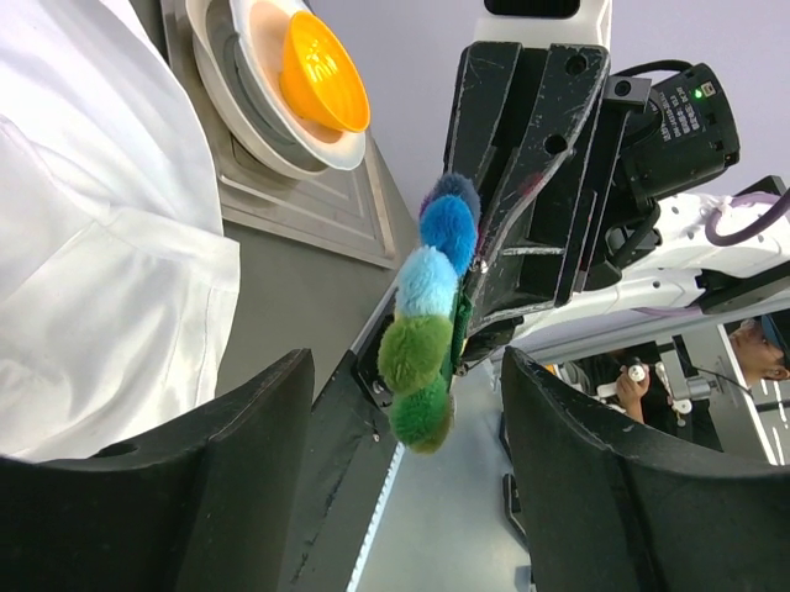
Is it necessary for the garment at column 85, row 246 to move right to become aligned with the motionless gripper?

yes

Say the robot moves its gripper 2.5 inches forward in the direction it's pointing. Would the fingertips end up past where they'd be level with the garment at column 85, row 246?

no

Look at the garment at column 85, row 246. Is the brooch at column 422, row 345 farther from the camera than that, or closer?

closer

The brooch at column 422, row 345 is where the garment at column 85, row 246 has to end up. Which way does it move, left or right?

right

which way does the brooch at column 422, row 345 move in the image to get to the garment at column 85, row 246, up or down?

up

